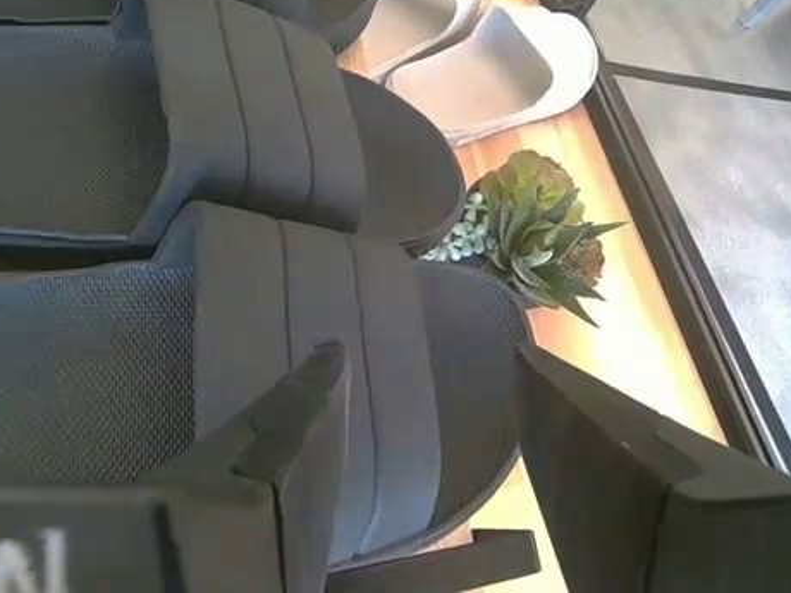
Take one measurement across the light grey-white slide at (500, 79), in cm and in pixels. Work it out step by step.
True span ≈ 9.7 cm
Opposite edges: (473, 35), (527, 121)
Apparent span = sqrt((527 - 473)^2 + (121 - 35)^2) = 102 px
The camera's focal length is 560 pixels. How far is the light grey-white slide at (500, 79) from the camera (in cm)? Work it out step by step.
Depth = focal length * true span / apparent span = 560 * 9.7 / 102 = 53.3 cm
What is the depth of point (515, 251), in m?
0.34
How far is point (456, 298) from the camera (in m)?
0.19
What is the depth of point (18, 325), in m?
0.14
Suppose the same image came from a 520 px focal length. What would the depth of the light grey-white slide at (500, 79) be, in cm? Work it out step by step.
Depth = focal length * true span / apparent span = 520 * 9.7 / 102 = 49.5 cm
